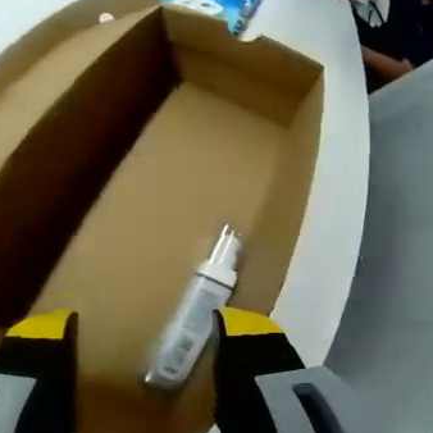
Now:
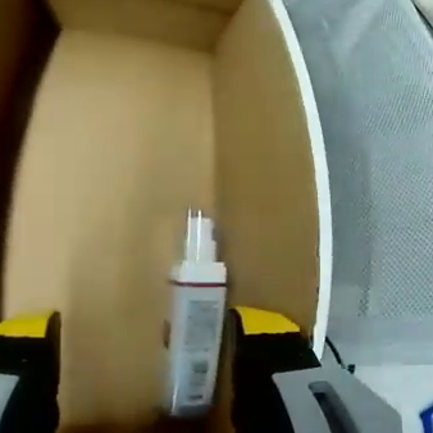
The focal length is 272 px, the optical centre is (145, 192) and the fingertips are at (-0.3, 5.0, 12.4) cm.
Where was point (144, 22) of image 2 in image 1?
[238, 92]
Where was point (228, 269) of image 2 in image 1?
[238, 278]
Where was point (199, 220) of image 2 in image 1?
[230, 237]
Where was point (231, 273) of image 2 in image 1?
[239, 281]
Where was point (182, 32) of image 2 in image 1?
[266, 106]
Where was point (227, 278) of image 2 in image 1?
[235, 284]
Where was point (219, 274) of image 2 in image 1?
[230, 280]
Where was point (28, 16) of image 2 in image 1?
[157, 64]
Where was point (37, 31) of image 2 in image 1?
[161, 77]
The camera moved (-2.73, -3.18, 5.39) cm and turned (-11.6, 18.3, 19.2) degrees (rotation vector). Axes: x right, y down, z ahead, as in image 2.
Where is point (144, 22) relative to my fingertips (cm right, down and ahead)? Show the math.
Same point in image 1: (238, 92)
Lens distortion: too large to triangulate
Estimated depth ≈ 17.4 cm
Right of the camera ≈ -0.1 cm
Down from the camera ≈ -12.7 cm
From the fingertips = (right, down, depth) − fingertips = (-0.1, -12.7, 17.4) − (-0.3, 5.0, 12.4) = (0.2, -17.7, 5.0) cm
Between the fingers? no
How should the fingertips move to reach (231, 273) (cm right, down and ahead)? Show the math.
Same point in image 1: (239, 281)
Lens distortion: too large to triangulate
Estimated depth ≈ 13.5 cm
Right of the camera ≈ 4.6 cm
Down from the camera ≈ 4.3 cm
From the fingertips = (right, down, depth) − fingertips = (4.6, 4.3, 13.5) − (-0.3, 5.0, 12.4) = (4.9, -0.7, 1.1) cm
Between the fingers? maybe
